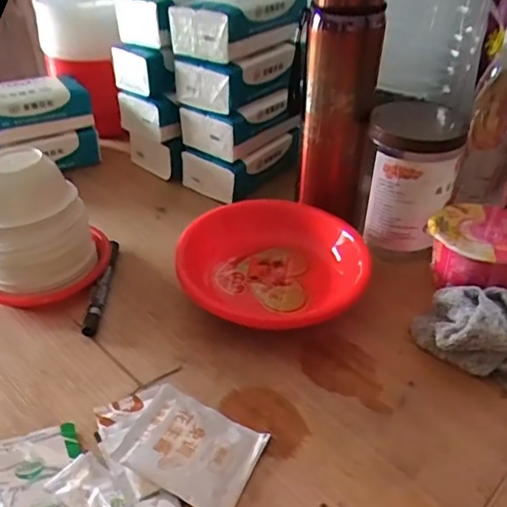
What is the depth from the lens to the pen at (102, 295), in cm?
56.6
